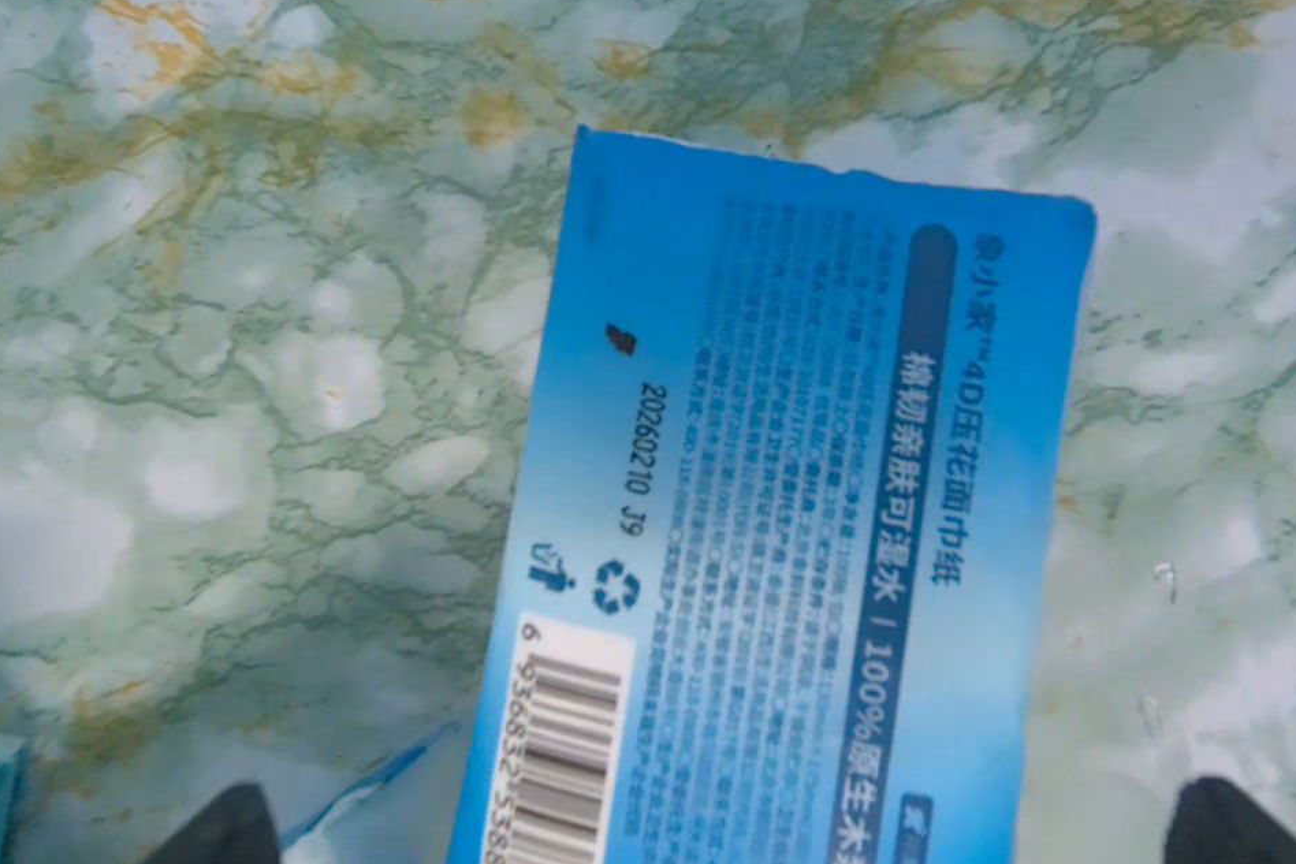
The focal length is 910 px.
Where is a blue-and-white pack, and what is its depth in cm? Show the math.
Location: (744, 771)
Edges: (503, 577), (1031, 655)
Size in pixels = sqrt((1031 - 503)^2 + (655 - 577)^2) = 534 px
Actual size: about 8.3 cm
Distance = focal length * actual size / size in pixels = 910 * 8.3 / 534 = 14.1 cm
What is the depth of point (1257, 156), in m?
0.216
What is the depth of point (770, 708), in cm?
14.0
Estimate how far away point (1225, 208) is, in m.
0.215
